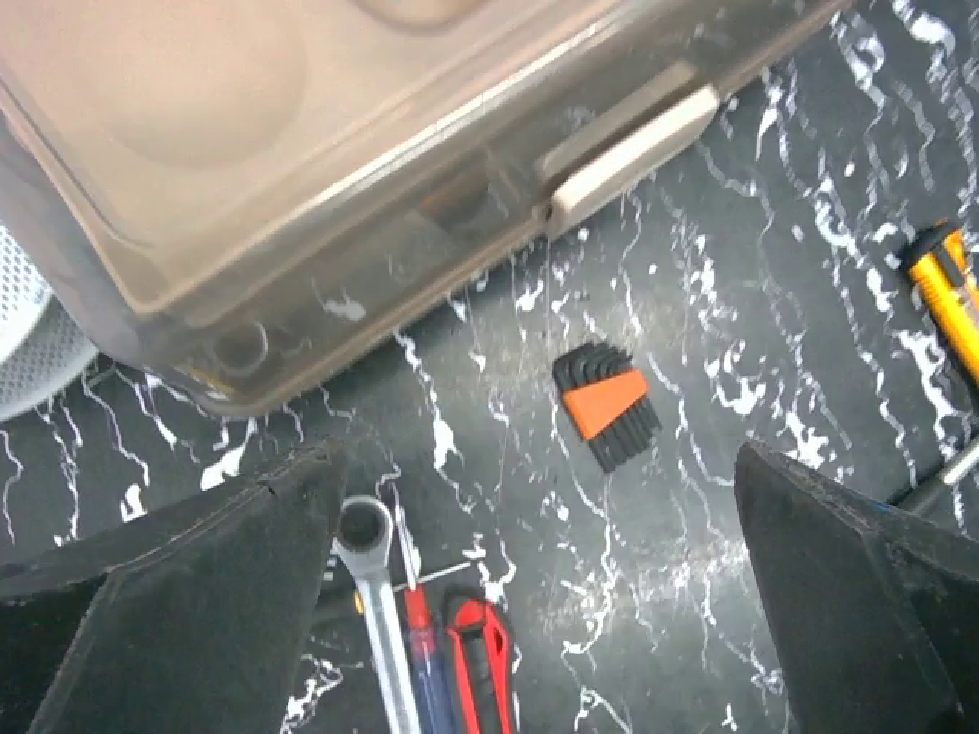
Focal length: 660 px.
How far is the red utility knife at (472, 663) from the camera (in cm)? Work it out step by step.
Actual span ~ 3.3 cm
Opposite edges: (453, 666), (509, 659)
Span in the image = sqrt((509 - 453)**2 + (666 - 659)**2) = 56 px
Distance from the camera = focal length * actual span / span in the image = 660 * 3.3 / 56 = 38.9 cm
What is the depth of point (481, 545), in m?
0.41
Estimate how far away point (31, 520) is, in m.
0.38
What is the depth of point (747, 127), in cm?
47.9
